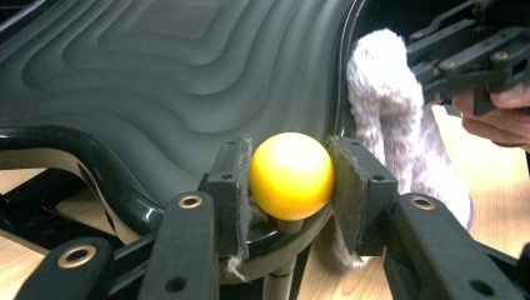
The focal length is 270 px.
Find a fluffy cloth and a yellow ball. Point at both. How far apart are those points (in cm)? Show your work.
Fluffy cloth: pixel (398, 133), depth ≈ 15.4 cm
Yellow ball: pixel (291, 176), depth ≈ 8.9 cm
Difference across the image ≈ 7.0 cm
Depth difference = 15.4 - 8.9 = 6.5 cm
Straight-line distance = √(difference across the image² + depth difference²) = √(7.0² + 6.5²) = 9.6 cm
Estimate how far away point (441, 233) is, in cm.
5.7
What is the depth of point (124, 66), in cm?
19.7
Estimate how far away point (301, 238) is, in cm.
10.4
